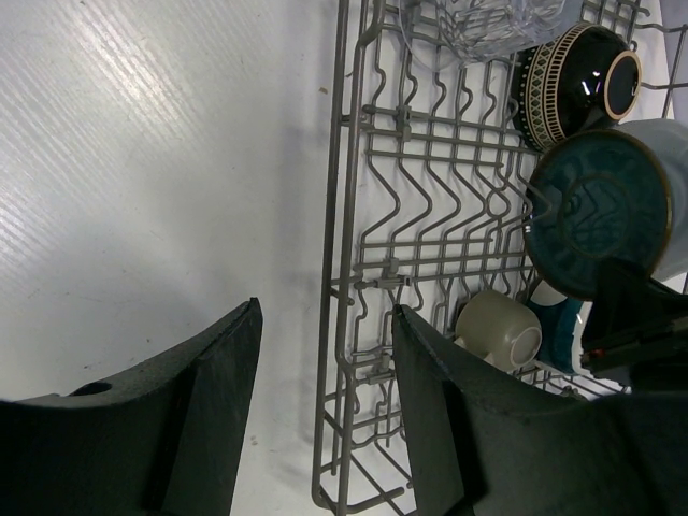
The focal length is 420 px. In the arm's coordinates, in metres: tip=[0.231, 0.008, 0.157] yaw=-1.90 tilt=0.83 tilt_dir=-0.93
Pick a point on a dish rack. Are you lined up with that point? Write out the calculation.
Dish rack: pixel (428, 206)
Where the gripper would land if it went straight down: (212, 241)
Error right in the image ≈ 0.180 m
Error up in the image ≈ 0.016 m
Image right, in the arm's axes = (cos(yaw), sin(yaw)) = (cos(-1.90), sin(-1.90)) = (-0.323, -0.946)
Image up, in the arm's axes = (-sin(yaw), cos(yaw)) = (0.946, -0.323)
Move = error right × image right + error up × image up = 0.180 × (-0.323, -0.946) + 0.016 × (0.946, -0.323) = (-0.043, -0.175) m
Target = tip + move = (0.231, 0.008) + (-0.043, -0.175) = (0.188, -0.167) m
Distance to move = √((-0.043)² + (-0.175)²) = 0.180 m
Lined up (within 0.02 m)? 0.180 ≥ 0.02, so no
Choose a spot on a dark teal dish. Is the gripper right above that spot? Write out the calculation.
Dark teal dish: pixel (600, 196)
Where the gripper would land if it went straight down: (212, 241)
Error right in the image ≈ 0.310 m
Error up in the image ≈ 0.028 m
Image right, in the arm's axes = (cos(yaw), sin(yaw)) = (cos(-1.90), sin(-1.90)) = (-0.323, -0.946)
Image up, in the arm's axes = (-sin(yaw), cos(yaw)) = (0.946, -0.323)
Move = error right × image right + error up × image up = 0.310 × (-0.323, -0.946) + 0.028 × (0.946, -0.323) = (-0.074, -0.302) m
Target = tip + move = (0.231, 0.008) + (-0.074, -0.302) = (0.157, -0.294) m
Distance to move = √((-0.074)² + (-0.302)²) = 0.311 m
Lined up (within 0.02 m)? 0.311 ≥ 0.02, so no
